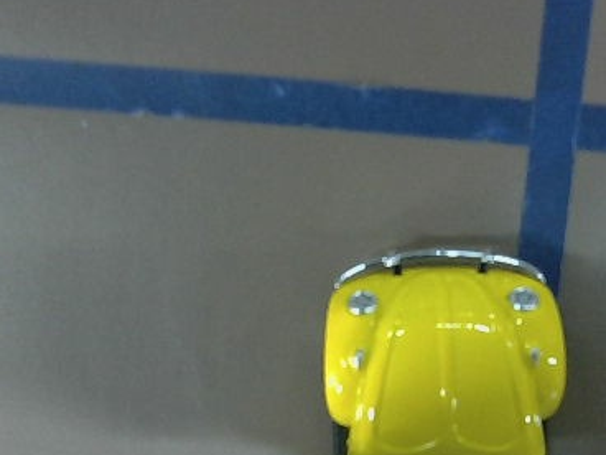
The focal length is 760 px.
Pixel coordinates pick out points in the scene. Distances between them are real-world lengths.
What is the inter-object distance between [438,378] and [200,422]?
66 millimetres

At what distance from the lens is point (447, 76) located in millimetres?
156

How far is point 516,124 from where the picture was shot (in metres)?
0.157

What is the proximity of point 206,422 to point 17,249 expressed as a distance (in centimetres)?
5.5

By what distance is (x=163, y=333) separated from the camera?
171mm

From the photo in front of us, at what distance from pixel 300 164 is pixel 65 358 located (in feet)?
0.221

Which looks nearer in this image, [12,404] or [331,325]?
[331,325]

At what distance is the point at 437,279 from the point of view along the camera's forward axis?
0.460ft

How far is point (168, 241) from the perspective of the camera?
0.167 m

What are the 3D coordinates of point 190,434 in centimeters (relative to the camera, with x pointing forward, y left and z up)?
(17.5, 2.5, -4.6)

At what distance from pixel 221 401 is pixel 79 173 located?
58 mm

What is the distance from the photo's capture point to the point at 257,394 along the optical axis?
17.2 centimetres

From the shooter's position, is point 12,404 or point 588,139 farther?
point 12,404

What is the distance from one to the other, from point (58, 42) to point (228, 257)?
5.6 centimetres

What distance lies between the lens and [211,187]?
16.4 cm

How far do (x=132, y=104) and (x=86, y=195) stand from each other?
2.2 cm

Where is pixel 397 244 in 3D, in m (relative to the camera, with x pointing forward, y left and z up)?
(0.163, -0.020, -0.004)

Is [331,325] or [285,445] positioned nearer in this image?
[331,325]

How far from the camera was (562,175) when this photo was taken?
158 mm

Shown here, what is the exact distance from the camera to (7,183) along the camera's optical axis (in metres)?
0.168

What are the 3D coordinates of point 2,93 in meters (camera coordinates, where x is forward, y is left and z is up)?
(0.165, 0.061, 0.028)
